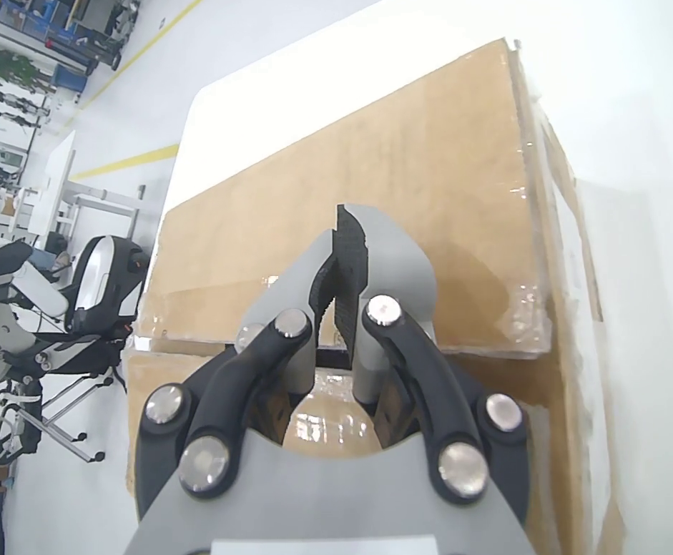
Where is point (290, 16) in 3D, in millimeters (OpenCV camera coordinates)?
(-259, -1390, 1627)

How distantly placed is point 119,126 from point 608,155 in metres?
4.28

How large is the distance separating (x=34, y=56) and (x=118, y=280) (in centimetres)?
557.0

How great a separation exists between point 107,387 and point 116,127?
266.6 cm

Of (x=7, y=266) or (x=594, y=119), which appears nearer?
(x=594, y=119)

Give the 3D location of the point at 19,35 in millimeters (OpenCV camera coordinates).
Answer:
(-4840, -3597, 4436)

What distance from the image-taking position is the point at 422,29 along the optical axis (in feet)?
1.10

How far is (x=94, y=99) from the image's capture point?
4476 mm

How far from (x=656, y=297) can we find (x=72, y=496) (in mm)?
3597

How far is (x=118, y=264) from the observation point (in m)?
2.10

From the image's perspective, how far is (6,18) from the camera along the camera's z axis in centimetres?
420.0

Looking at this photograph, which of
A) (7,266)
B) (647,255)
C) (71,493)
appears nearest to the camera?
(647,255)

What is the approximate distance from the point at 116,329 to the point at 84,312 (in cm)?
23.5

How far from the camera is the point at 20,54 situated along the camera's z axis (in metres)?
4.68

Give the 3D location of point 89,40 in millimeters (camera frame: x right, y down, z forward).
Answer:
(-3369, -3157, 4080)

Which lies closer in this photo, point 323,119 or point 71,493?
point 323,119

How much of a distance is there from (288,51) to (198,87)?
2193 millimetres

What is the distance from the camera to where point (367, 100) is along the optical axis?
0.38 m

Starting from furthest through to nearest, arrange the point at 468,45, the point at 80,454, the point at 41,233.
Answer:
the point at 80,454, the point at 41,233, the point at 468,45

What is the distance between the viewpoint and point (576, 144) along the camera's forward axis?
0.761ft

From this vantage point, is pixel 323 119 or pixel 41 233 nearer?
pixel 323 119

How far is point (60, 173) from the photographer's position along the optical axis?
1702mm

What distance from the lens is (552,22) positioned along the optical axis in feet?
0.80
